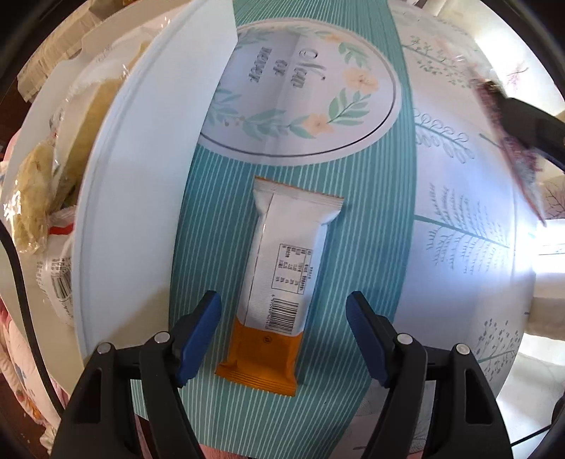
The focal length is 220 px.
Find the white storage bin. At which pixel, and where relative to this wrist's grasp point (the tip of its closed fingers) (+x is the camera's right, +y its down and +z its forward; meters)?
(141, 198), offset (-0.067, -0.055, -0.043)

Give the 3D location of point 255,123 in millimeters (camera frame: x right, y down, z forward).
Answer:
(-19, -84, 141)

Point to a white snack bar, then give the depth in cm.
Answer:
(283, 268), 11.6 cm

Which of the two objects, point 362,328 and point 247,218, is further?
point 247,218

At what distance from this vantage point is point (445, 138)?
5.19 inches

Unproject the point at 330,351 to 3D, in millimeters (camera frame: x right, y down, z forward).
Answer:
(33, 74, 129)

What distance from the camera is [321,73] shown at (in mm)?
141

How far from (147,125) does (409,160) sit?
16.7 centimetres

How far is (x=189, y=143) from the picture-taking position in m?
0.13

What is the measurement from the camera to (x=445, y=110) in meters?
0.13

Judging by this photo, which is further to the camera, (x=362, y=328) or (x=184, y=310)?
(x=184, y=310)

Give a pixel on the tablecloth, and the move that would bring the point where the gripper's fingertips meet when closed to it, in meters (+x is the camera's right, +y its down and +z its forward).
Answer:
[459,198], offset (0.143, -0.068, -0.002)

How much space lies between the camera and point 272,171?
138 mm

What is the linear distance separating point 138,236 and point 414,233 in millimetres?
167

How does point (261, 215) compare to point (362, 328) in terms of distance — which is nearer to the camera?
point (362, 328)

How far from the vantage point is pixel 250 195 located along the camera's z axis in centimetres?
13.8

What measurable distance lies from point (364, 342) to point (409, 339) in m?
0.02

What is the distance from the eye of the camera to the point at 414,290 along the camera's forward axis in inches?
5.03

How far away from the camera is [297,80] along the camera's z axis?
0.14 meters
